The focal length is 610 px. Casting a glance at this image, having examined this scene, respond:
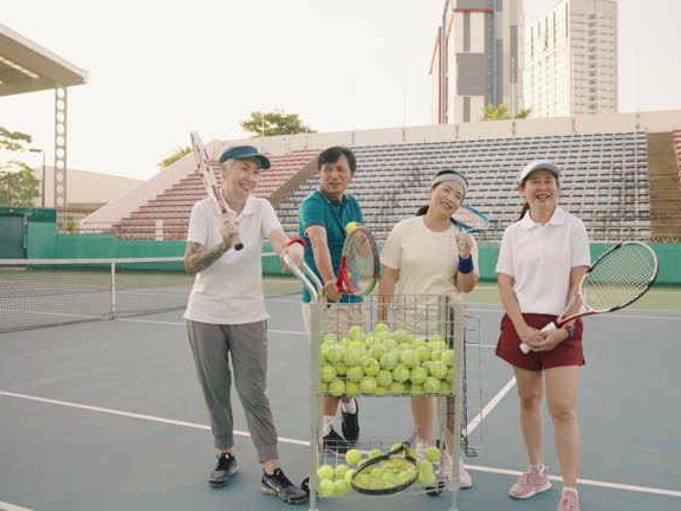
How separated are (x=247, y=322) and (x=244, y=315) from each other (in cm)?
5

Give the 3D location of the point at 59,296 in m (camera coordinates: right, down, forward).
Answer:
(-6.43, 0.94, 14.21)

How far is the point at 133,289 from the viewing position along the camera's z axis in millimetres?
16009

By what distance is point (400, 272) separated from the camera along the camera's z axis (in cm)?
359

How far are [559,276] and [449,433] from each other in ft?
3.51

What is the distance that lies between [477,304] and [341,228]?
362 inches

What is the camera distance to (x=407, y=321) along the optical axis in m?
3.42

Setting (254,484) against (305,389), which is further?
(305,389)

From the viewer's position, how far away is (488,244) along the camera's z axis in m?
19.5

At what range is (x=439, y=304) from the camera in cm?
308

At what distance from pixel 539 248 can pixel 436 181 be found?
0.69 meters

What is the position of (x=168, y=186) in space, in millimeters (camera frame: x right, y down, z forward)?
(-9119, -3674, 32653)

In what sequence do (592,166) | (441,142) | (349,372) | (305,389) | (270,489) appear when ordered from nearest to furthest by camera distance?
(349,372) < (270,489) < (305,389) < (592,166) < (441,142)

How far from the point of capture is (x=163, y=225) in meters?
28.1

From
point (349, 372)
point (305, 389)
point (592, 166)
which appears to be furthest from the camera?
point (592, 166)

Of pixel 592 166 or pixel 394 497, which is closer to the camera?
pixel 394 497

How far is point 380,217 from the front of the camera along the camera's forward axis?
79.4ft

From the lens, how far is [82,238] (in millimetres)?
24775

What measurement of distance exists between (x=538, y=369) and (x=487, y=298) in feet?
36.0

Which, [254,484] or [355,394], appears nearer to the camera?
[355,394]

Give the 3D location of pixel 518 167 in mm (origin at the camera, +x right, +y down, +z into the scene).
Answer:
(7535, -3729, 25414)

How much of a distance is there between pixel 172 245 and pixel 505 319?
20869mm

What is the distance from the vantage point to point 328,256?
12.2 feet
